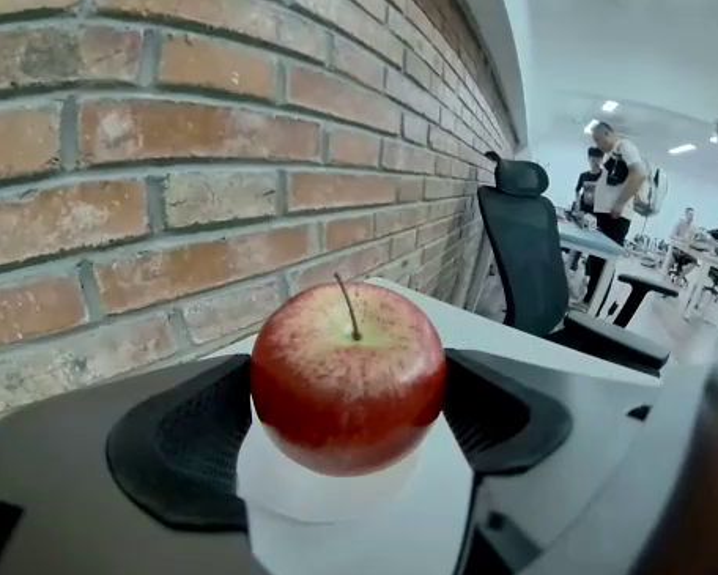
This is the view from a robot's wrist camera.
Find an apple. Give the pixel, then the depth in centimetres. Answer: [348, 377], 6.3 centimetres
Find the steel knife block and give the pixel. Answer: No steel knife block in view, so I can't say.
